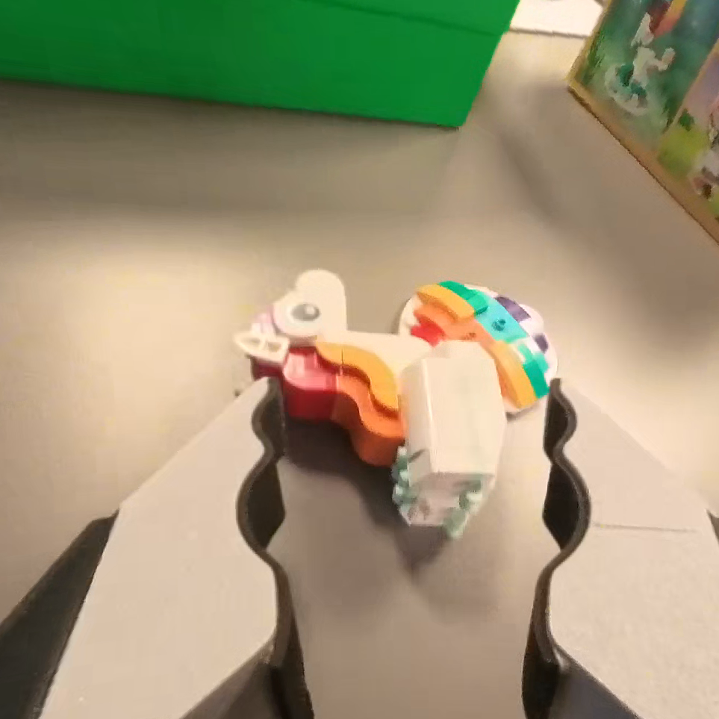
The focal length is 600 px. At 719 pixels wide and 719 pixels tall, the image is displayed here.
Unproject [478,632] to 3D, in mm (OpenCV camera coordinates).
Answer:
(34, 79, 160)

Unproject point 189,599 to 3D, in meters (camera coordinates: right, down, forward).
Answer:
(-0.022, 0.032, 0.077)

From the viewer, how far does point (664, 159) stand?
35.1 centimetres

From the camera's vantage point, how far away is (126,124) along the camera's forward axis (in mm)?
284

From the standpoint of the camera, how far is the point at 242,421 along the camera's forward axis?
117 millimetres

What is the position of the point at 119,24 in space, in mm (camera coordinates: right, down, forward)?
(-93, -130, 272)

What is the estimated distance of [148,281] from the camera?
8.92 inches

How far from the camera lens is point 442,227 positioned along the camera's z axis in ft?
0.93

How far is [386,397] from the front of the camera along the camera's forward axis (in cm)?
17.7

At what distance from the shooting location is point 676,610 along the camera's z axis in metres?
0.07

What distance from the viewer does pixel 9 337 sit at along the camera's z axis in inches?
7.86

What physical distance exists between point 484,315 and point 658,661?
18.0 centimetres

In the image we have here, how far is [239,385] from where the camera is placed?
0.20 meters
